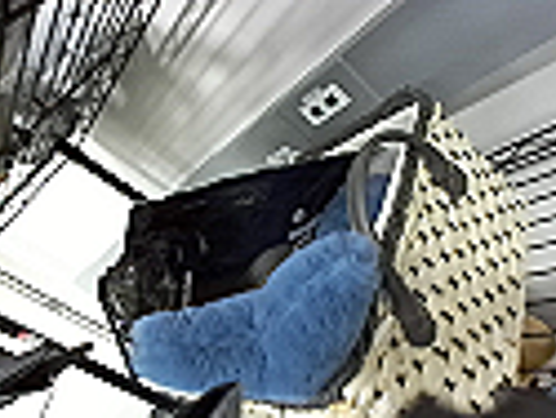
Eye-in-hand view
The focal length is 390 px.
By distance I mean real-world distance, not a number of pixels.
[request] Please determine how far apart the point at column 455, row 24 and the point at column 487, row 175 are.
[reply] ~0.160 m
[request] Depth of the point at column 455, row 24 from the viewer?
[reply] Close to 0.385 m.
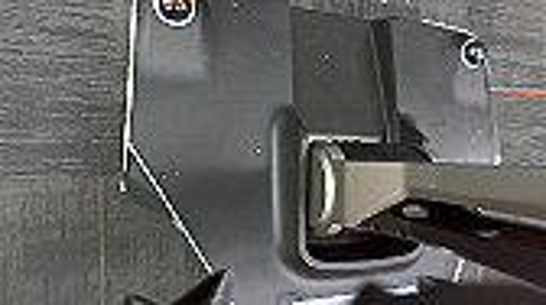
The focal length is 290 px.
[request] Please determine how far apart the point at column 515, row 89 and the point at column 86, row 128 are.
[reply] ~1.294 m
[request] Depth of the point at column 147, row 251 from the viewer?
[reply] Close to 0.649 m.
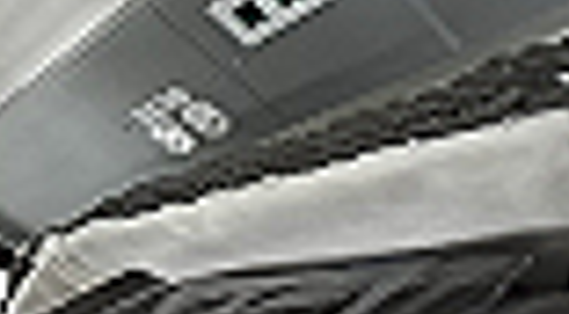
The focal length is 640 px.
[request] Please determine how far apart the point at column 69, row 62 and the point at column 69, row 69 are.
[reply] ~0.006 m
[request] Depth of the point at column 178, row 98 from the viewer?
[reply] Close to 0.424 m.
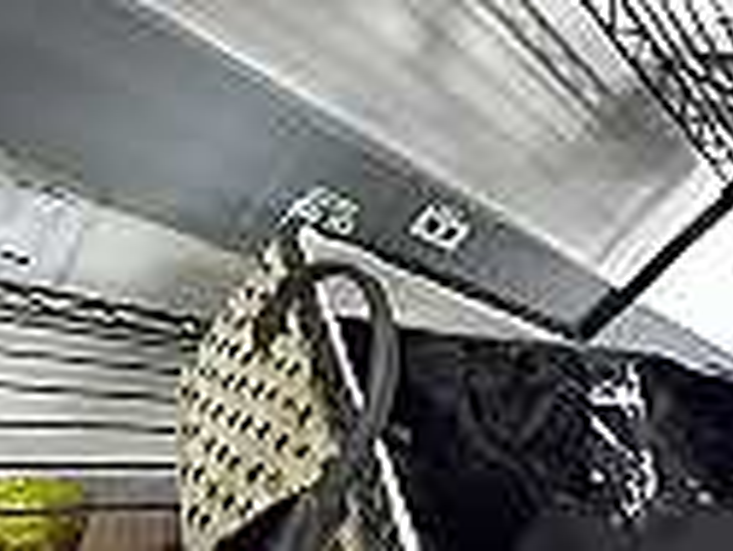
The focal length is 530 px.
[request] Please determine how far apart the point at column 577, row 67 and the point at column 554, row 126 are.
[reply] ~0.065 m
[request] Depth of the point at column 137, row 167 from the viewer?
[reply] Close to 0.408 m.
